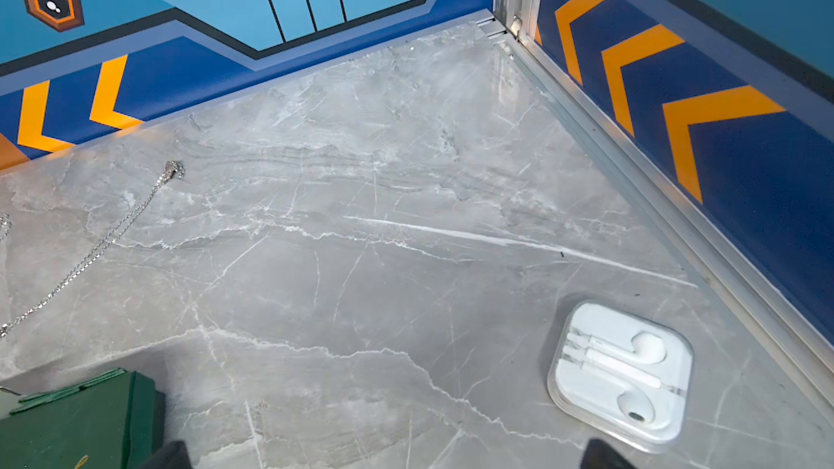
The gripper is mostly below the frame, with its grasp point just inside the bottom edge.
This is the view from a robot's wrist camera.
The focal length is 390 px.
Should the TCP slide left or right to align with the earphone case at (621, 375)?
right
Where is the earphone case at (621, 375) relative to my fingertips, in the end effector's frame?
4.8 inches to the right, 2.4 inches down, 3.6 inches forward
